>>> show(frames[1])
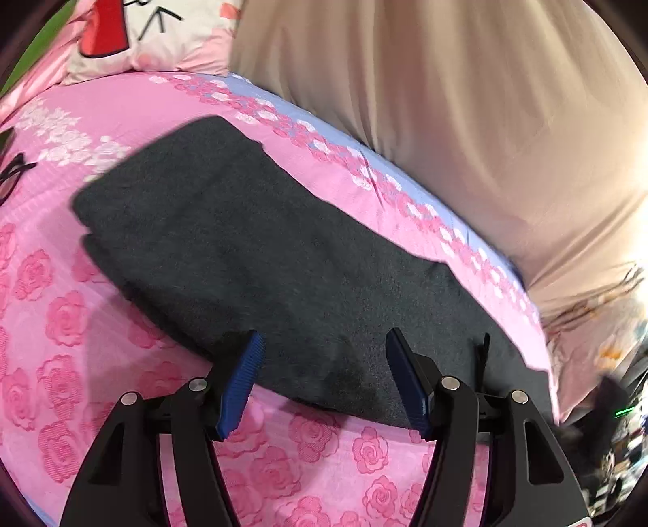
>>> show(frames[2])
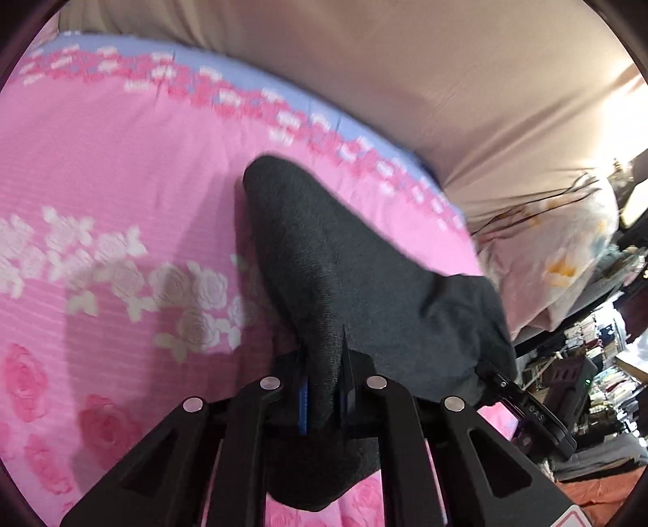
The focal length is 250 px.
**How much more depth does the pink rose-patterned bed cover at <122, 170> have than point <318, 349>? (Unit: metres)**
0.026

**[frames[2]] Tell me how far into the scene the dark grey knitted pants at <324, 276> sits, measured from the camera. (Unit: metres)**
0.121

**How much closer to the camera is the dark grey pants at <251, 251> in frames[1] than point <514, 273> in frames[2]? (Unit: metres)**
0.420

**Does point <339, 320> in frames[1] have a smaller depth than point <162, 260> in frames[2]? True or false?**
False.

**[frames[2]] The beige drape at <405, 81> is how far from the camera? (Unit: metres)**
0.310

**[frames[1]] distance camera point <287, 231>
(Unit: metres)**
0.180

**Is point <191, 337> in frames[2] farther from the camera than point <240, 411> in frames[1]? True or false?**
True.

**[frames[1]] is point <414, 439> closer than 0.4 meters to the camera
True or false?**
True.

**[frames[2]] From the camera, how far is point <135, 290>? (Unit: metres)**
0.107

